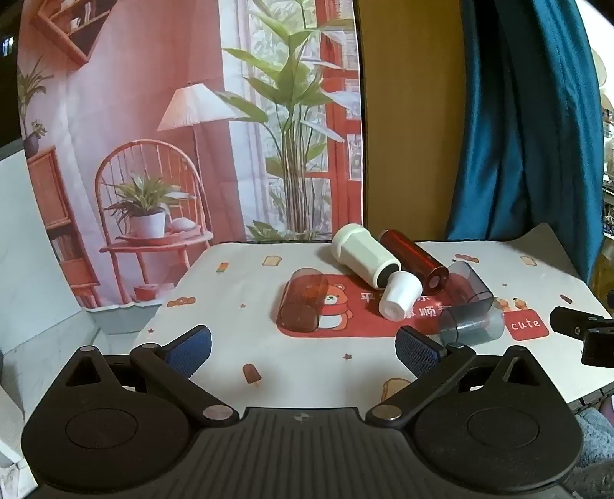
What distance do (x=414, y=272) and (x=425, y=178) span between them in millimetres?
332

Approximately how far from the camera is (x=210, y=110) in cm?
70.5

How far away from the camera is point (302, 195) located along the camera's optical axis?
0.864m

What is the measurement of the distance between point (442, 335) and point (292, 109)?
684 millimetres

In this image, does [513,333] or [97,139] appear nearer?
[513,333]

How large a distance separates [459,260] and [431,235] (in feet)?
0.590

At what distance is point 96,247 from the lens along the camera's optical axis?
86.8cm

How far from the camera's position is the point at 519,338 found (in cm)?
37.1

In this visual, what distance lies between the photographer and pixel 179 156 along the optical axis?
0.763 m

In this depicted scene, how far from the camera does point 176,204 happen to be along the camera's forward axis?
84.0 cm

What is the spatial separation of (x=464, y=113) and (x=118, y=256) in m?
1.170

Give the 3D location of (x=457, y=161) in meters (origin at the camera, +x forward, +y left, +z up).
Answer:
(0.617, -0.387, 0.252)

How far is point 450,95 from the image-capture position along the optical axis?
54.8 centimetres

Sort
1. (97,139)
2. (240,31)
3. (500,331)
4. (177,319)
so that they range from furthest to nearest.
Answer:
(97,139), (240,31), (177,319), (500,331)

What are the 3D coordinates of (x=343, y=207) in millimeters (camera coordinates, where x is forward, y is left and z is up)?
(892, -126, 170)

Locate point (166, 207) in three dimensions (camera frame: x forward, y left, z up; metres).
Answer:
(0.838, 0.441, 0.172)

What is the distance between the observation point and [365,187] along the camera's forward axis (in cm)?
86.4

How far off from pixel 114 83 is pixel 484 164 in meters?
1.058

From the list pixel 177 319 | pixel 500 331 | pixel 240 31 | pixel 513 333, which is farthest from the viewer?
pixel 240 31

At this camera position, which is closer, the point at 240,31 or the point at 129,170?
the point at 240,31

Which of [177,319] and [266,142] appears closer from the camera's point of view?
[177,319]

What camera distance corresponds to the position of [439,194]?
69.7 cm

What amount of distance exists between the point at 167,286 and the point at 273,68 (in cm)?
82.7
